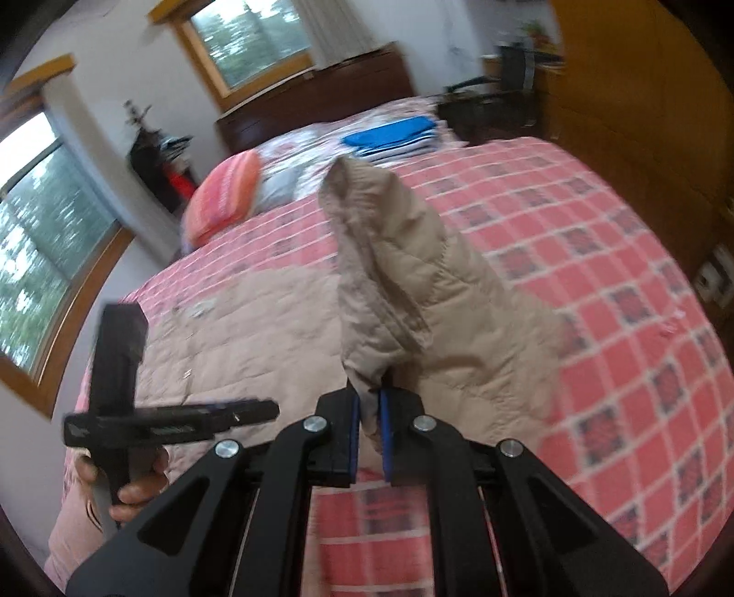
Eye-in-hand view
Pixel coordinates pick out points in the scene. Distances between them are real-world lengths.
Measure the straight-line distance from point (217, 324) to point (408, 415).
38 cm.
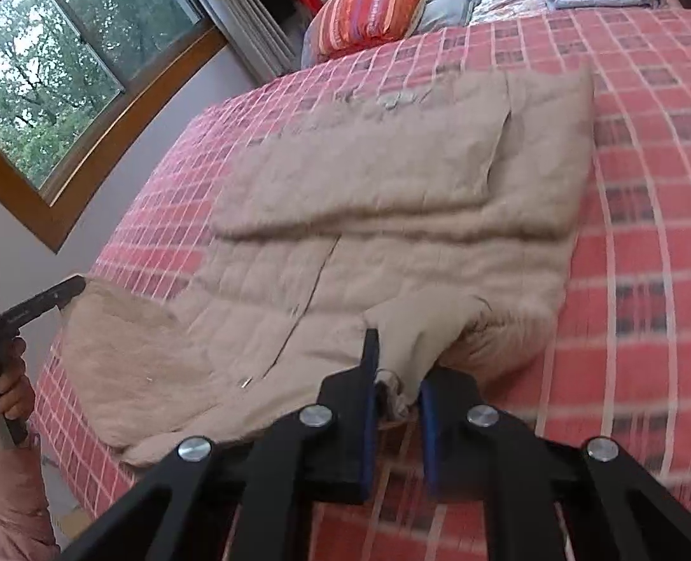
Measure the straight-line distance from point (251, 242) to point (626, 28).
62 cm.
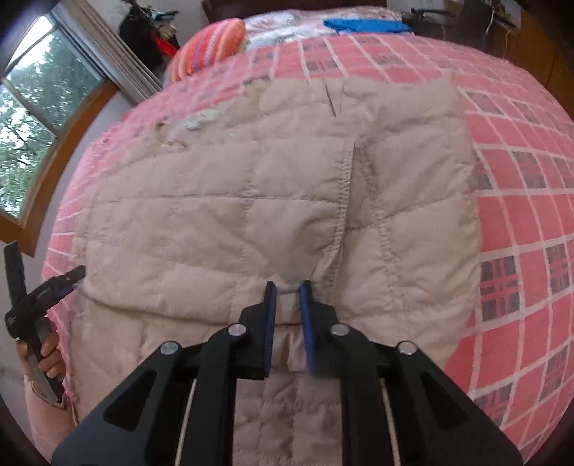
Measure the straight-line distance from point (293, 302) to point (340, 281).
3 cm.
